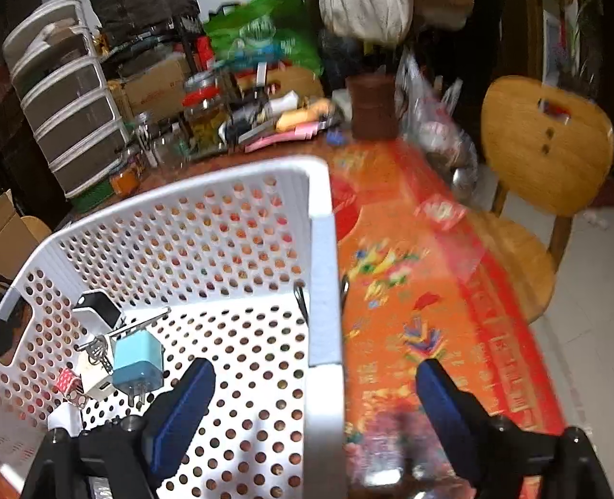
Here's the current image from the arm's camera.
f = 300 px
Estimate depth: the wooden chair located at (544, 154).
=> 59.1 cm
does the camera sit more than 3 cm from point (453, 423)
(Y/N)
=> Y
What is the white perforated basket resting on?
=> The basket is resting on a table with a red and orange patterned covering.
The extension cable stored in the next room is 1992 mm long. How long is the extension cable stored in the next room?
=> The extension cable is 1992 mm long.
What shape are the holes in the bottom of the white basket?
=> The holes in the bottom of the basket are round.
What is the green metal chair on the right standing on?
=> The chair on the right is not green metal but light brown wood, and it stands on a pale tiled floor.
